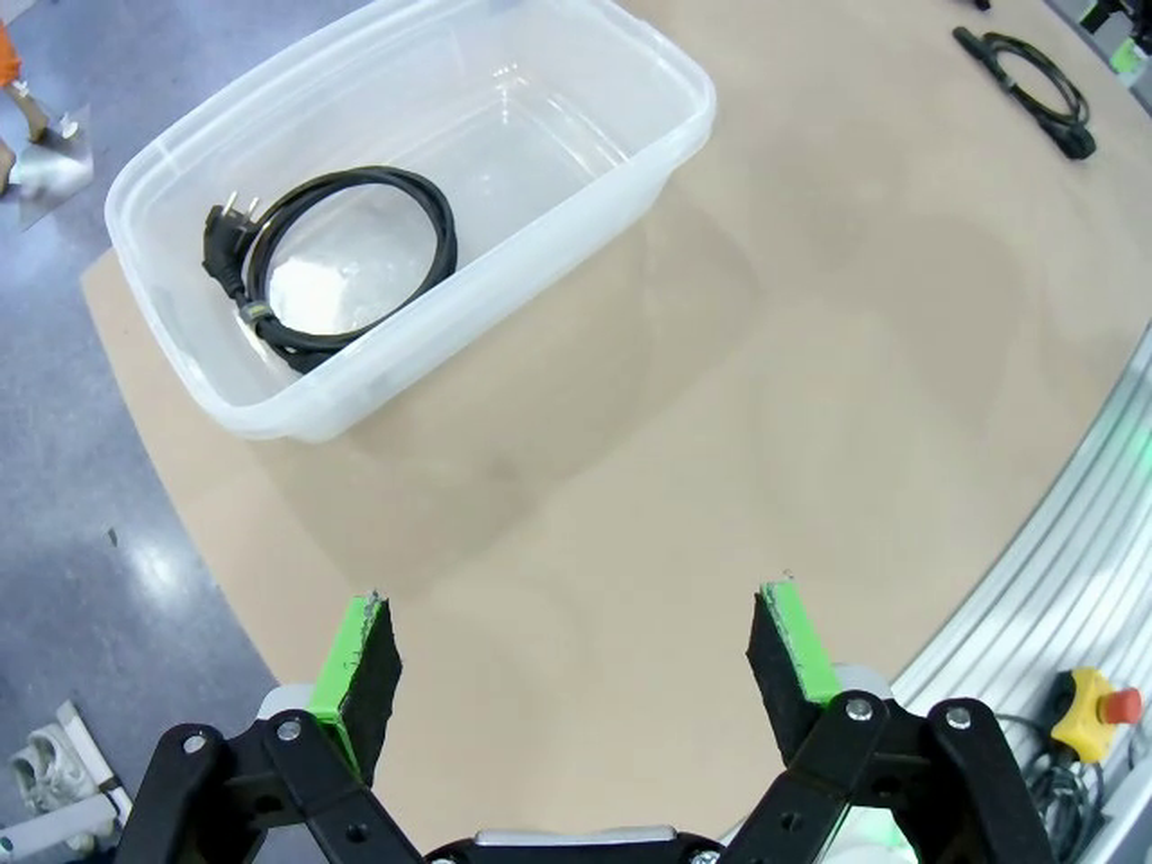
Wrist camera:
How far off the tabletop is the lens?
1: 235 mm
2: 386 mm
2
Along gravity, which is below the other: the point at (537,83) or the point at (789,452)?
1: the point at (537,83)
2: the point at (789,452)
2
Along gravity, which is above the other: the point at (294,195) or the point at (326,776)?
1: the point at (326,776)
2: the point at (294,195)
1
